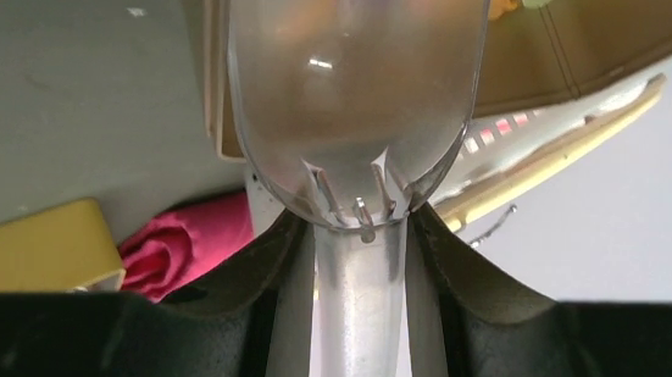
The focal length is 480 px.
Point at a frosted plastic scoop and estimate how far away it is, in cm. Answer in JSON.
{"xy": [357, 23], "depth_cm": 12.2}
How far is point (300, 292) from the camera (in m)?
0.098
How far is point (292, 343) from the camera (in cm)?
9.0
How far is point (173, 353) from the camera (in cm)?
4.4
